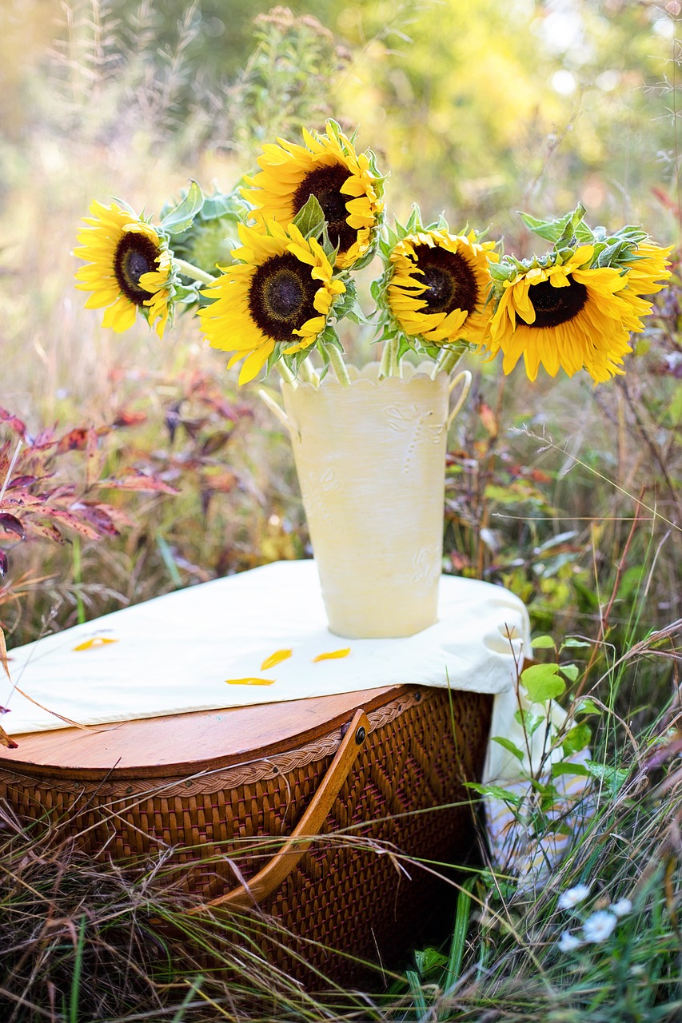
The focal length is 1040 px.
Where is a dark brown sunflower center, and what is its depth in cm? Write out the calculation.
Position in the image: (329, 201)
Edge pixels: (316, 170), (347, 251)
Size in pixels = √((347 − 316)² + (251 − 170)²) = 87 px
True size ≈ 7.2 cm
Depth = focal length × true size / size in pixels = 1040 × 7.2 / 87 = 86.1 cm
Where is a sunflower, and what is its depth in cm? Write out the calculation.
Position in the image: (270, 296)
Edge pixels: (229, 364), (311, 237)
Size in pixels = √((311 − 229)² + (364 − 237)²) = 151 px
True size ≈ 12.4 cm
Depth = focal length × true size / size in pixels = 1040 × 12.4 / 151 = 85.4 cm
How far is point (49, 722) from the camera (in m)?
0.864
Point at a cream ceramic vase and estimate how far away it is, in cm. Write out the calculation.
Position in the image: (375, 493)
Edge pixels: (368, 364), (381, 636)
Size in pixels = √((381 − 368)² + (636 − 364)²) = 272 px
True size ≈ 25.5 cm
Depth = focal length × true size / size in pixels = 1040 × 25.5 / 272 = 97.5 cm
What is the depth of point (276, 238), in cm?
84.1
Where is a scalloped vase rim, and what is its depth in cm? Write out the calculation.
Position in the image: (372, 377)
Edge pixels: (281, 386), (448, 373)
Size in pixels = √((448 − 281)² + (386 − 373)²) = 168 px
True size ≈ 15.4 cm
Depth = focal length × true size / size in pixels = 1040 × 15.4 / 168 = 95.3 cm
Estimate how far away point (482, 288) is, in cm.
87.0
